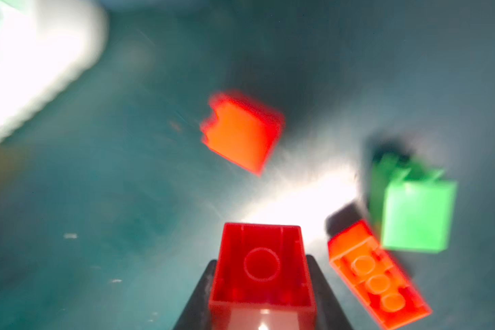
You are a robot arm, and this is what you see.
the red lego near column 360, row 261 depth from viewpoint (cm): 15.5
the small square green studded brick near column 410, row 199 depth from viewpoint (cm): 12.9
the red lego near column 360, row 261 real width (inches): 1.3
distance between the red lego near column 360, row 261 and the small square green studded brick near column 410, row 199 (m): 0.055
